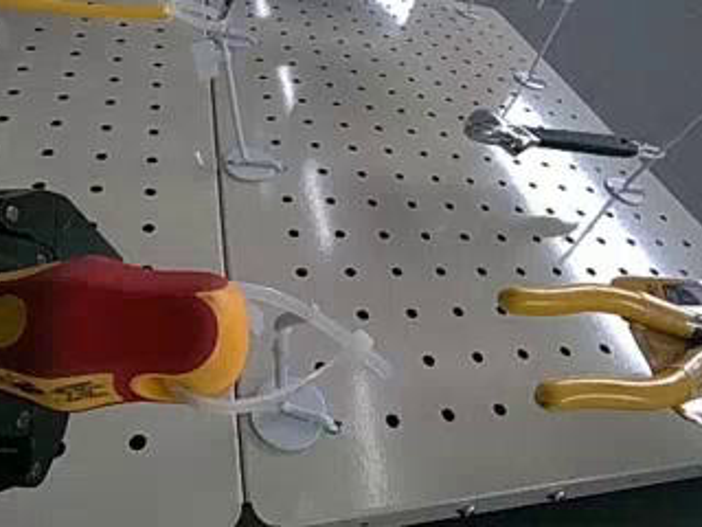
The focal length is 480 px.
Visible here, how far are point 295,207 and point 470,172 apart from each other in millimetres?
154

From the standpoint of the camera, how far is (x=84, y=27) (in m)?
0.362

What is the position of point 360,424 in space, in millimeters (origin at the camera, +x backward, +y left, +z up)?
(-216, -4, -73)

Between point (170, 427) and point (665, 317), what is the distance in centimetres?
22.2

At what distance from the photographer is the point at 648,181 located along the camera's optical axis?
44.8cm

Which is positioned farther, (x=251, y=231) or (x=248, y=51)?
(x=248, y=51)

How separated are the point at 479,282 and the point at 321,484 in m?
0.158

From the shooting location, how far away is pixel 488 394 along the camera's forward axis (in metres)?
0.246

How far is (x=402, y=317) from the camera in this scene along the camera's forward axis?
26.2 cm

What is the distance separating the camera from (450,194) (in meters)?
0.349

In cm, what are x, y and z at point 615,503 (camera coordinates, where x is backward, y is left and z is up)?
(-25.5, -13.5, -12.4)

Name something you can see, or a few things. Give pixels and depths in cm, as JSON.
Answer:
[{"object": "adjustable wrench", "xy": [578, 141], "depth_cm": 35.3}, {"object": "white hook", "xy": [288, 422], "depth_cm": 20.3}]

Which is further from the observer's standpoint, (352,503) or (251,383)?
(251,383)

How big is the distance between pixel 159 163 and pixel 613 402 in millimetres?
264

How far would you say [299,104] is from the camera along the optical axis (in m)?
0.374

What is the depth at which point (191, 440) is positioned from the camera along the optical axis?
0.189 metres

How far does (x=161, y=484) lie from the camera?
0.175m

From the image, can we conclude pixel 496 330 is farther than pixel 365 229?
No
